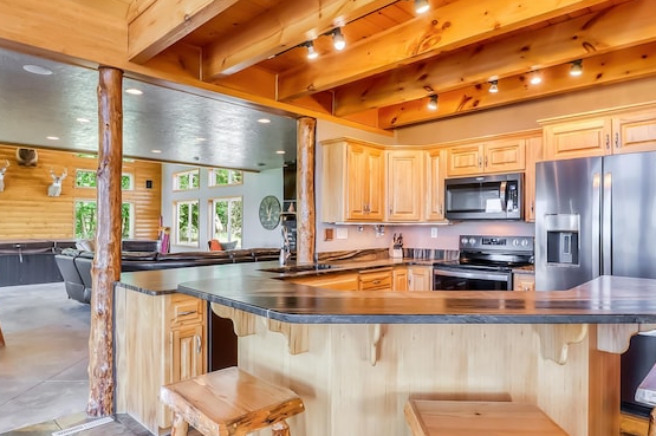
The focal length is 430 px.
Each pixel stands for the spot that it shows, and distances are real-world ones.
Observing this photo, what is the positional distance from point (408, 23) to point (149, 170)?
11622mm

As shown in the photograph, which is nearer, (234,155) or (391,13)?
(391,13)

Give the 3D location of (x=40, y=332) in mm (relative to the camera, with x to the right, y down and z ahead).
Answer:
(-3290, 1315, 4825)

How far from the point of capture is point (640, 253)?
279 cm

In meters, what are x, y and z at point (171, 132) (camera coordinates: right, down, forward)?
(-1.91, -1.04, 5.22)

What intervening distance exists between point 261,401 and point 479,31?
7.46 feet

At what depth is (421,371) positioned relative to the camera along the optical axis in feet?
5.05

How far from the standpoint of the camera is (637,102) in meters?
3.53

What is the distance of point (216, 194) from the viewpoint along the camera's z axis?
11206 millimetres

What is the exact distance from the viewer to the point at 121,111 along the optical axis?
2.89 metres

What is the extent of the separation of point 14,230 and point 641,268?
12262mm

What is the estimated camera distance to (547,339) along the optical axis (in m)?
1.46

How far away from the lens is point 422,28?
2.77 m

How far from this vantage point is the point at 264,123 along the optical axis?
4696 millimetres

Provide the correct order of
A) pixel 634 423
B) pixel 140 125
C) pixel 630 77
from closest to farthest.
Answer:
pixel 634 423, pixel 630 77, pixel 140 125

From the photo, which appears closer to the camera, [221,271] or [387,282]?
[221,271]

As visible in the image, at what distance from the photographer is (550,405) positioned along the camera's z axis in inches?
58.8

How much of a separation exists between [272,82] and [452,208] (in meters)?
2.13

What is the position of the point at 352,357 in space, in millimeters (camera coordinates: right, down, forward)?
(91, 512, 1545)

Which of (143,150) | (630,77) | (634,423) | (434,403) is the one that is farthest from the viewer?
(143,150)

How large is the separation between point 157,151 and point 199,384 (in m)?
5.81

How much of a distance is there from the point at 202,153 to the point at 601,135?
213 inches

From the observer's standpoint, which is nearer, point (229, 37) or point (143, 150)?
point (229, 37)
